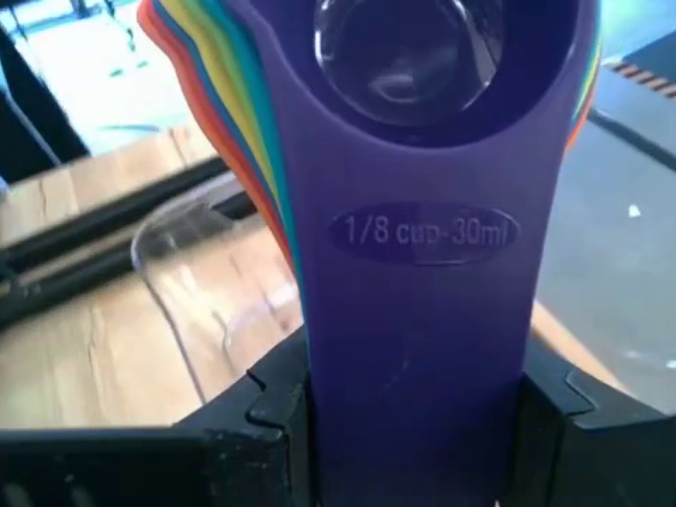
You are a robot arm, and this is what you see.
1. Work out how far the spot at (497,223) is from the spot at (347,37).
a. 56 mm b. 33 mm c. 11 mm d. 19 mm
b. 33 mm
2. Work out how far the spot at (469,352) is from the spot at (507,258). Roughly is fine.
16 mm.
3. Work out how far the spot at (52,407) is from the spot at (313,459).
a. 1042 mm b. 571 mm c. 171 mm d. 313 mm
d. 313 mm
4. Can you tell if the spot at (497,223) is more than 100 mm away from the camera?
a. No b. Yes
a. No
